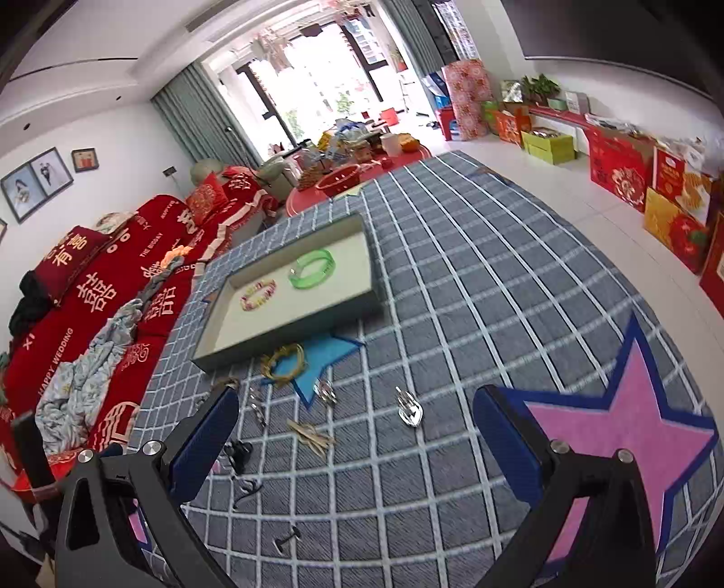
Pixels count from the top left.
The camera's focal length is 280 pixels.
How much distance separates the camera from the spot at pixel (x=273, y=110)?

approximately 365.3 cm

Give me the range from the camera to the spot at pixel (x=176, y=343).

approximately 50.9 cm

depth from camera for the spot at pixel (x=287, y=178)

approximately 246.9 cm

